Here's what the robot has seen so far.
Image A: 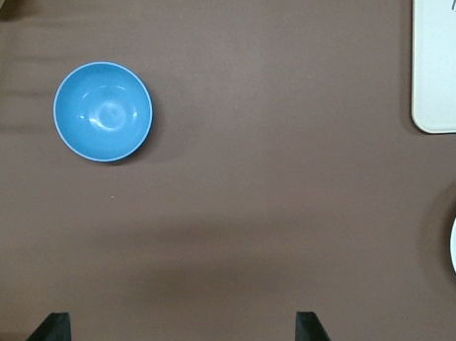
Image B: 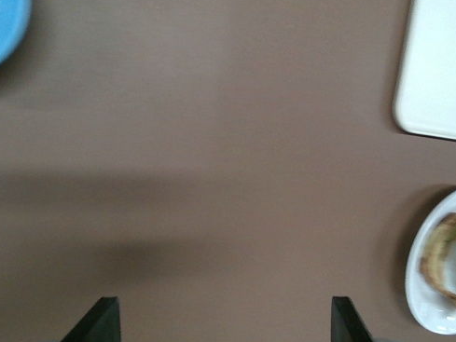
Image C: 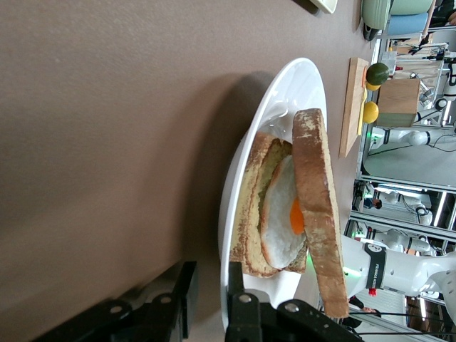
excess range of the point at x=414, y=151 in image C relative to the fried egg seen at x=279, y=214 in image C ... 202.3 centimeters
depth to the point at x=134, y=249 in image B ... 36.7 centimeters
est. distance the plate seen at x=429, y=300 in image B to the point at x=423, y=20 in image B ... 37.9 centimeters
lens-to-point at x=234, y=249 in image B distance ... 40.1 centimeters
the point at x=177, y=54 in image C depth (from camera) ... 12.4 centimeters
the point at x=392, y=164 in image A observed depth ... 59.5 centimeters
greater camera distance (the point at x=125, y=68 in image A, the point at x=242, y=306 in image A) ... the point at x=242, y=306 in image A
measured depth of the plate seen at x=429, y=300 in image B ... 49.7 centimeters
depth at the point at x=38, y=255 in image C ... 8.3 centimeters
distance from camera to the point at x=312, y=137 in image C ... 16.8 centimeters
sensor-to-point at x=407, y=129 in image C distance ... 223.3 centimeters
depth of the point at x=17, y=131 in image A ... 55.7 centimeters
